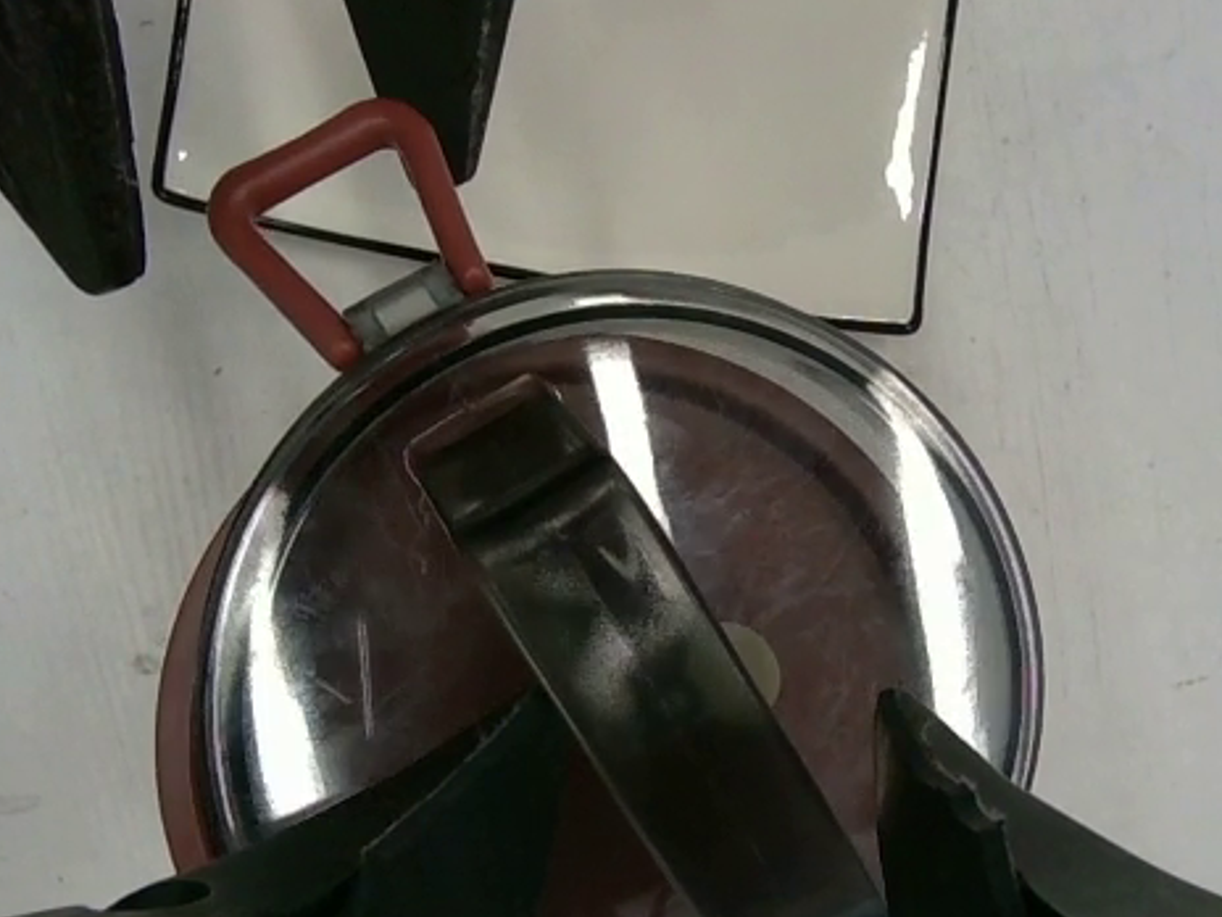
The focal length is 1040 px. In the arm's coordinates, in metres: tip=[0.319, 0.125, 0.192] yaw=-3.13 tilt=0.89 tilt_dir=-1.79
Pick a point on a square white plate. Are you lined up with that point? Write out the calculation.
Square white plate: pixel (720, 114)
Where the gripper would land, going straight down: (715, 712)
Gap right in the picture ≈ 0.039 m
Gap up in the picture ≈ 0.159 m
Picture right, in the arm's axes = (cos(yaw), sin(yaw)) = (cos(-3.13), sin(-3.13)) = (-1.000, -0.012)
Picture up, in the arm's axes = (-sin(yaw), cos(yaw)) = (0.012, -1.000)
Move = gap right × picture right + gap up × picture up = 0.039 × (-1.000, -0.012) + 0.159 × (0.012, -1.000) = (-0.037, -0.159) m
New position = tip + move = (0.319, 0.125) + (-0.037, -0.159) = (0.282, -0.034) m
Length of the move = √((-0.037)² + (-0.159)²) = 0.163 m
Lined up (within 0.02 m)? 0.163 ≥ 0.02, so no
